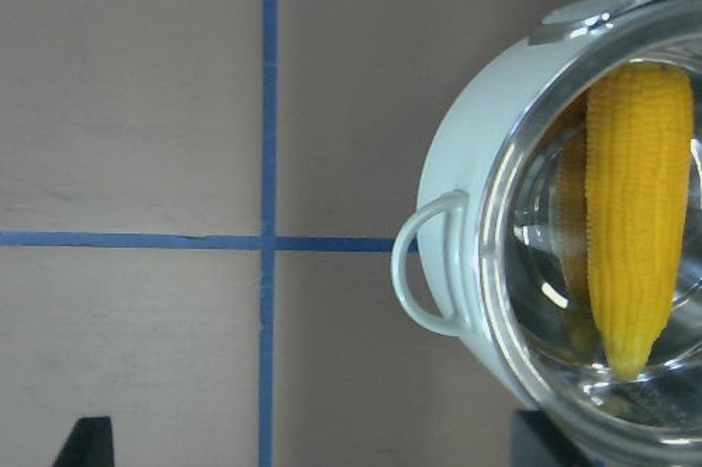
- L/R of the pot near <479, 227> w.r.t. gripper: right
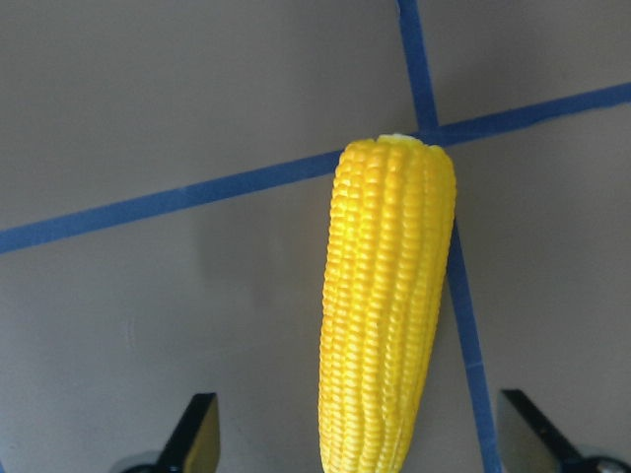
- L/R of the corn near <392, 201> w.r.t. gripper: right
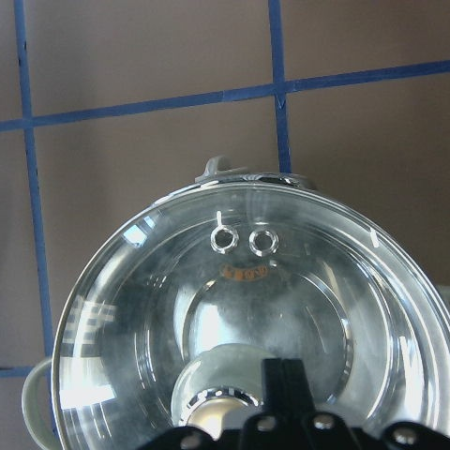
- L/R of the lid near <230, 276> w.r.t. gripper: left
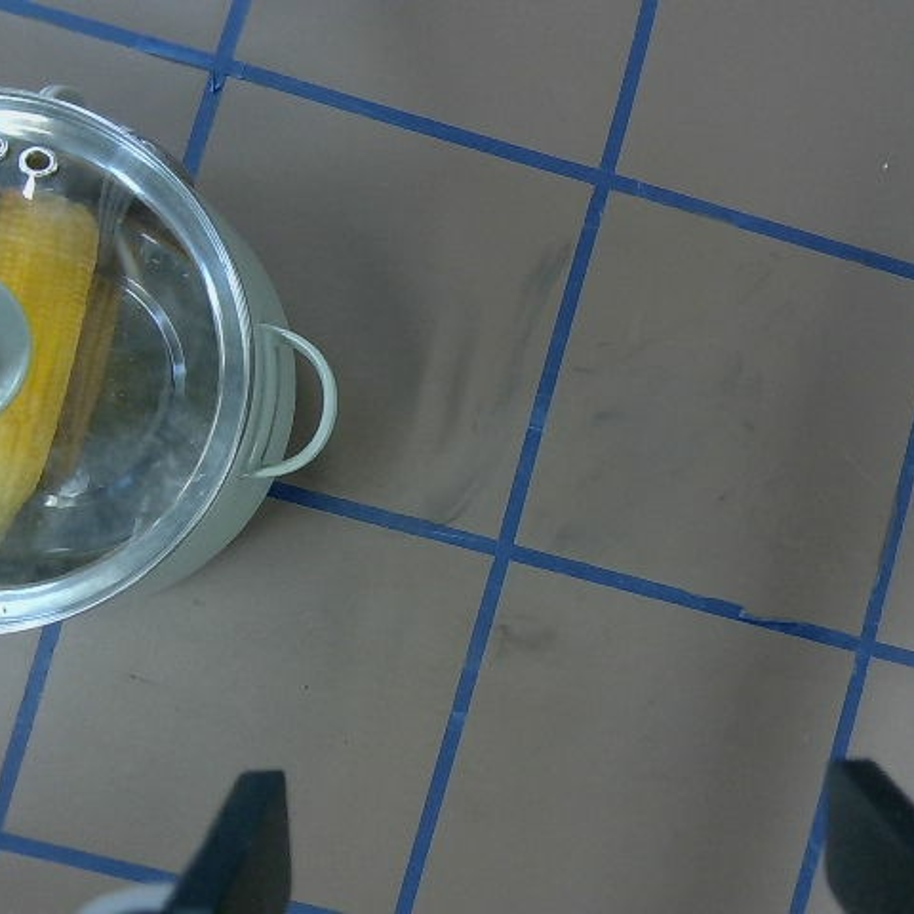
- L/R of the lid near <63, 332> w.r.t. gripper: left
